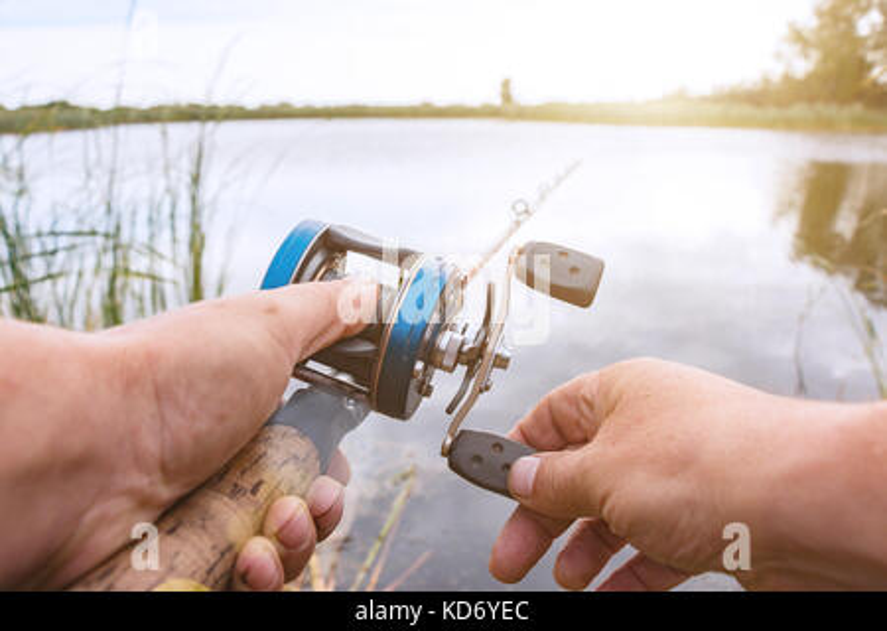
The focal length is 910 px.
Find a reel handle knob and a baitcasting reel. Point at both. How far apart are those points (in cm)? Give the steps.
Reel handle knob: at (485, 458), depth ≈ 35.1 cm
Baitcasting reel: at (428, 332), depth ≈ 33.2 cm
Offset across the image ≈ 5.4 cm
Depth offset = 35.1 - 33.2 = 1.9 cm
Straight-line distance = √(offset across the image² + depth offset²) = √(5.4² + 1.9²) = 5.7 cm
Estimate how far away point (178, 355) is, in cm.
29.0
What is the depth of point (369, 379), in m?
0.342
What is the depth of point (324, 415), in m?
0.343
